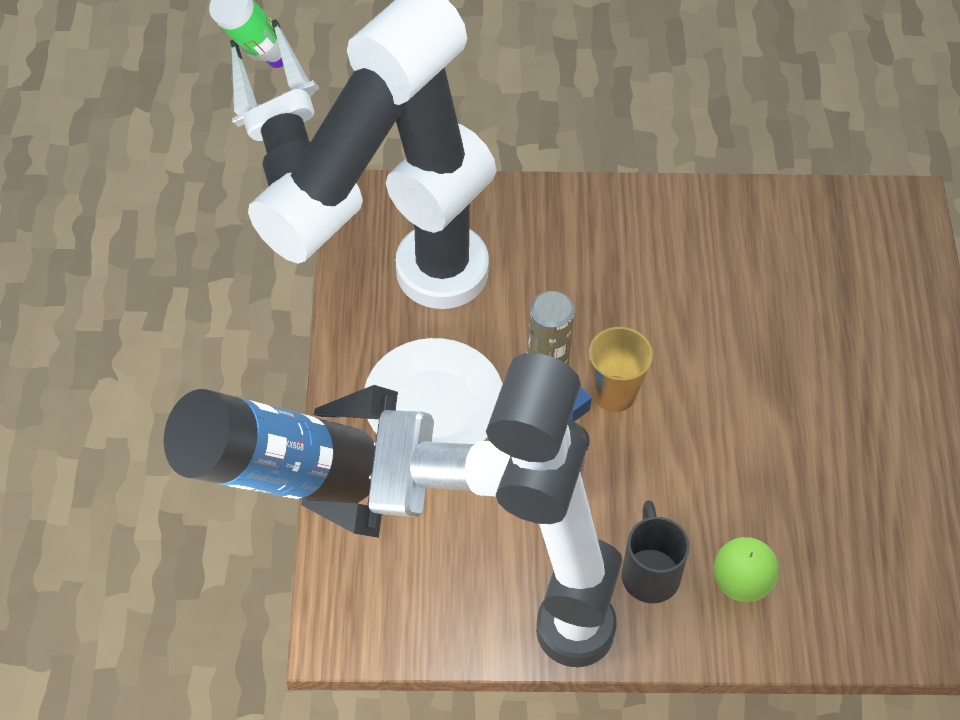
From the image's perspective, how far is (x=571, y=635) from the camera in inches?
70.57

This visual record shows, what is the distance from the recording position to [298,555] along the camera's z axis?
1.89 metres

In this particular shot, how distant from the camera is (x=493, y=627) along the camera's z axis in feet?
6.06

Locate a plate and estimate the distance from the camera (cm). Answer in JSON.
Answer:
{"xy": [441, 386], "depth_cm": 201.6}

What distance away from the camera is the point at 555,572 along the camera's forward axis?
169.4 centimetres

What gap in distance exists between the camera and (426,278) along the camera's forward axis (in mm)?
2066

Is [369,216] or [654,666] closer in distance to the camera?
[654,666]

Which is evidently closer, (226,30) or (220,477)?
(220,477)

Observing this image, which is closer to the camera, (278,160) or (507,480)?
(507,480)

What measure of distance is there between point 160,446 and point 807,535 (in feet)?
4.08

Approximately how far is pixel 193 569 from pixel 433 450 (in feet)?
3.78

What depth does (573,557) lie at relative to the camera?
5.367ft

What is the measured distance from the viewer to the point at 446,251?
2018mm

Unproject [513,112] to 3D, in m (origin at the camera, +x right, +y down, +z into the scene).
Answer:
(0.065, -0.484, 3.151)

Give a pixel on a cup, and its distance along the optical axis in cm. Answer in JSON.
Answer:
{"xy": [618, 361], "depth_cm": 200.5}

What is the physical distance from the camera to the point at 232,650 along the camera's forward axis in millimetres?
2542

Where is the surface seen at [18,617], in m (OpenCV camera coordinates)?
(-0.735, 0.410, 2.567)

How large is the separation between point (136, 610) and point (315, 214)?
98.3 cm

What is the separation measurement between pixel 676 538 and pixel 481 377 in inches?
13.11
